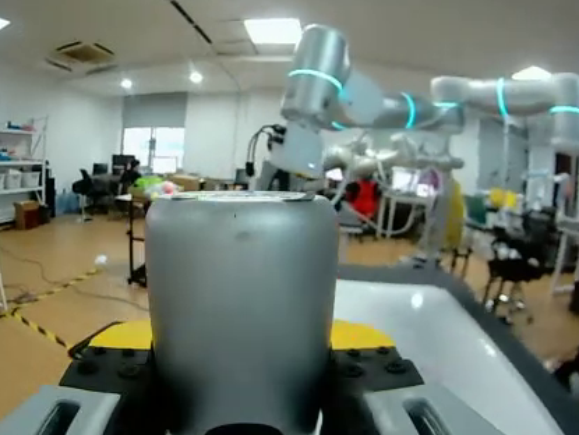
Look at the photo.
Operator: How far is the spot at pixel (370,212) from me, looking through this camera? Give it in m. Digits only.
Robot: 4.35
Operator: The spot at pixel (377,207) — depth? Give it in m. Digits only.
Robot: 4.59
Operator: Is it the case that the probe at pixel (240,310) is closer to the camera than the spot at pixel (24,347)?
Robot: yes
